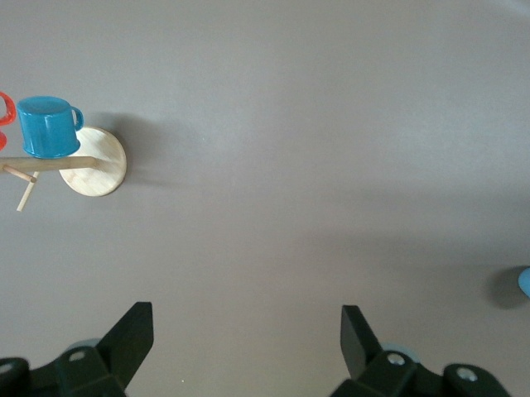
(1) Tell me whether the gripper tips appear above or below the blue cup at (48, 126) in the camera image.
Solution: Below.
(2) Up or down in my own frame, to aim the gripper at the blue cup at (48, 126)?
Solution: Up.
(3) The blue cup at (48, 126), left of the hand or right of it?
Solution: Left.
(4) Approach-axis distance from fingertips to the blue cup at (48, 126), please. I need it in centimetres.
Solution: About 29.6 cm.
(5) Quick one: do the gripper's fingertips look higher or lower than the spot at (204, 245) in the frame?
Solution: Lower.
